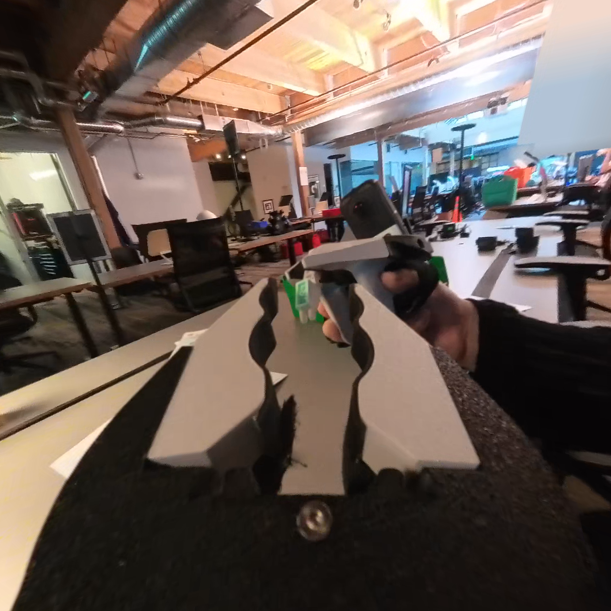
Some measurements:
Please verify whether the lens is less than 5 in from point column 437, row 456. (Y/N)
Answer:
Y
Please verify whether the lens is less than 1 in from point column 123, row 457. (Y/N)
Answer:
N
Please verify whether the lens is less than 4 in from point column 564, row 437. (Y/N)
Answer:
N
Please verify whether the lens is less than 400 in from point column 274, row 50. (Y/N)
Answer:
Y
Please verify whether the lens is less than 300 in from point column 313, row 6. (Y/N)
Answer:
Y
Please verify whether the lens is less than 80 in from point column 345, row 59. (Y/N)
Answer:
N
